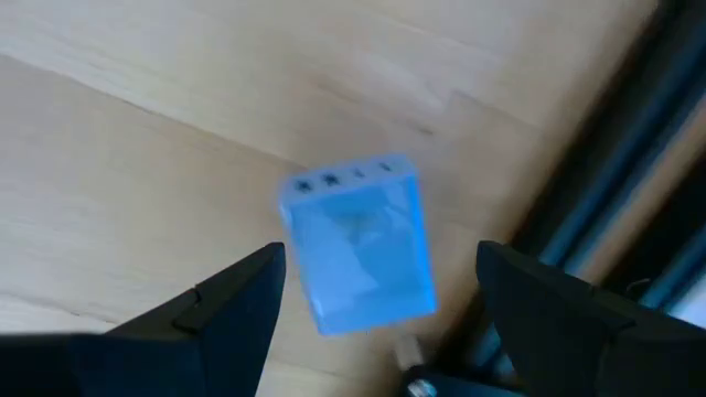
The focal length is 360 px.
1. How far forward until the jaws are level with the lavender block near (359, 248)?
0.012 m
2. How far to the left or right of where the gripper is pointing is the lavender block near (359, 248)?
0.008 m to the left
